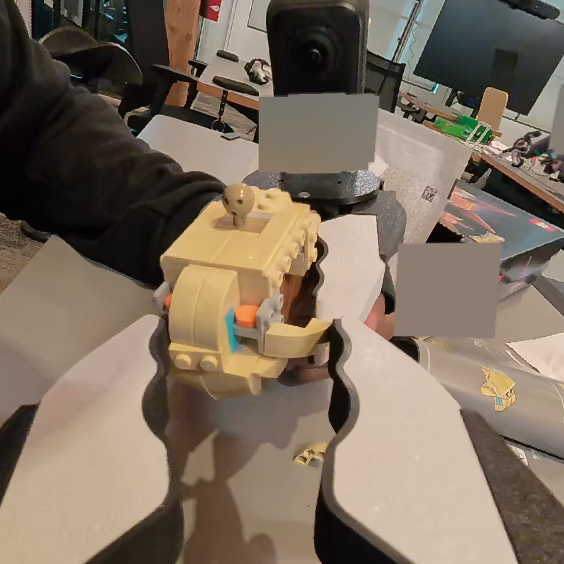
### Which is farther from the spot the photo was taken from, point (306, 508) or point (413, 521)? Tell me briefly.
Point (306, 508) is further.

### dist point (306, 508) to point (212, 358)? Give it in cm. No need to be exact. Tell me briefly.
My estimate is 13 cm.

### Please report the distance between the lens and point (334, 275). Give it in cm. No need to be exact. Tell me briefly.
18 cm.

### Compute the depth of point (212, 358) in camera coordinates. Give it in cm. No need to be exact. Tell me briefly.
It's roughly 12 cm from the lens.

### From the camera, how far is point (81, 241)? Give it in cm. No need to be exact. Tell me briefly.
Somewhere near 35 cm.

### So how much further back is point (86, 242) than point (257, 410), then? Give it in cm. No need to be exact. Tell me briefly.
Something like 8 cm.

